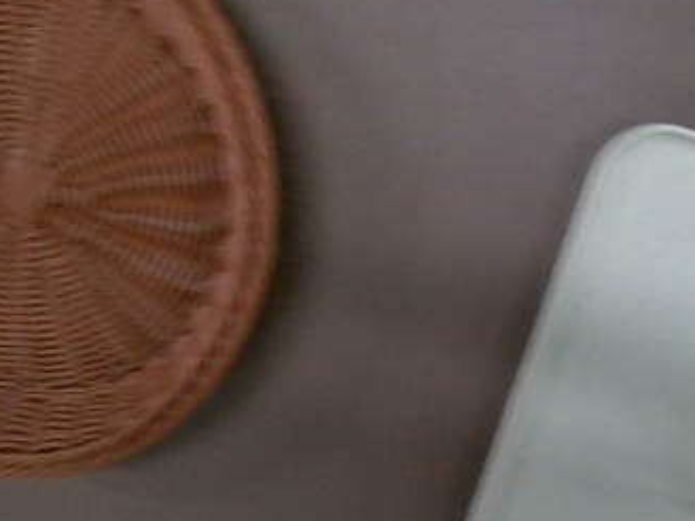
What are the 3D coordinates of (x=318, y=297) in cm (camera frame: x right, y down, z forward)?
(-1.4, 2.0, 43.9)

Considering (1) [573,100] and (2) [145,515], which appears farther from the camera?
(2) [145,515]

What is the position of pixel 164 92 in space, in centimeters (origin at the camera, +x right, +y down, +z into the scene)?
(-8.8, -8.2, 43.4)

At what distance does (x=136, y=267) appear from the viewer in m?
0.452

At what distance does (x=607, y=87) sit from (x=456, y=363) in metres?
0.157

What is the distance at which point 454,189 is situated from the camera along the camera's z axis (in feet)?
1.357

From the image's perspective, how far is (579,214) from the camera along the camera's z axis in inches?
15.62

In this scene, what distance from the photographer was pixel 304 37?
1.390ft

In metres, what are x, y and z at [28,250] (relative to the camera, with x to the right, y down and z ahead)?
(-0.167, -0.004, 0.470)

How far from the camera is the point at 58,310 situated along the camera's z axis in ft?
1.535

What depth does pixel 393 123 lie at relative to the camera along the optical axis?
16.44 inches

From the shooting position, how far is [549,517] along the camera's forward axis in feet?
1.379

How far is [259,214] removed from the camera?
38.8 centimetres

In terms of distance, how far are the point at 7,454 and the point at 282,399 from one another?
0.457 feet

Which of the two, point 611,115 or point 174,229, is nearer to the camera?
point 611,115

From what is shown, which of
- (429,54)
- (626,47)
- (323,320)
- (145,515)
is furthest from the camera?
(145,515)

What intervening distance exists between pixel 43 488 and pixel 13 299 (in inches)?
4.49

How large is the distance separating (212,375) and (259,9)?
181 millimetres

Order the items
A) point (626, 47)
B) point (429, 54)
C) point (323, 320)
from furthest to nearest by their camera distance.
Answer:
point (323, 320), point (429, 54), point (626, 47)

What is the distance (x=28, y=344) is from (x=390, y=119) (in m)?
0.233

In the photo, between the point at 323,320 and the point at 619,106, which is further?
the point at 323,320

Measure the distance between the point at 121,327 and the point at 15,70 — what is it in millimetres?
140

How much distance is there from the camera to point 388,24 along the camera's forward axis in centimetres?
41.2
